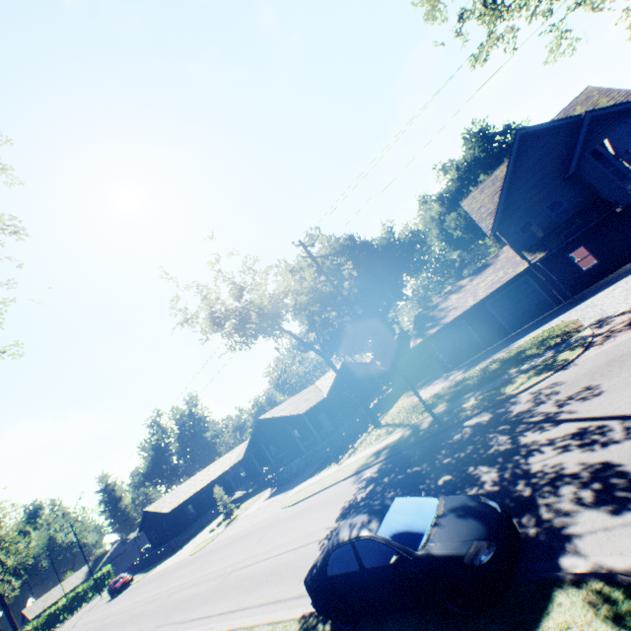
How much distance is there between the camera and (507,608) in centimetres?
489

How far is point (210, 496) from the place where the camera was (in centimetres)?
4778

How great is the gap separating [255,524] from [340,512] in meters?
12.4

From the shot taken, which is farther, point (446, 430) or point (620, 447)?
point (446, 430)

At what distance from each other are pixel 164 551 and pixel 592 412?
49.5 m

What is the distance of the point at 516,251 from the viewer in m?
23.1

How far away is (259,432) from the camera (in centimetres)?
3412

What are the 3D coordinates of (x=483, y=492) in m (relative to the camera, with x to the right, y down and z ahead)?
(4.37, 4.61, 8.21)

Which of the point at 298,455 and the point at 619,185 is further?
the point at 298,455

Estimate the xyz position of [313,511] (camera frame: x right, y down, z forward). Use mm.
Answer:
(-130, 10303, 16609)

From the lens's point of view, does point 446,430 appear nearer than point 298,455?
Yes

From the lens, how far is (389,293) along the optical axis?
201 feet

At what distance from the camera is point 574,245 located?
70.0 feet

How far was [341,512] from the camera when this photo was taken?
1371 cm

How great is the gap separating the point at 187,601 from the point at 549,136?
1396 inches

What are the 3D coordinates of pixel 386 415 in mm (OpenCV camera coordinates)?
(6273, 8782, 27688)

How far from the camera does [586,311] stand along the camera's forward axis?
16.8m

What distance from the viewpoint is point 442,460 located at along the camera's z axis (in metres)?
11.7

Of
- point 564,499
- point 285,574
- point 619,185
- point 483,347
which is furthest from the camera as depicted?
point 483,347

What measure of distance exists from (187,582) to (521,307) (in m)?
30.0

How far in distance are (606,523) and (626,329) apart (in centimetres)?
929

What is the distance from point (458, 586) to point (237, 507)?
126ft

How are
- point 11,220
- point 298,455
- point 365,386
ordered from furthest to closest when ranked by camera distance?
point 365,386, point 298,455, point 11,220
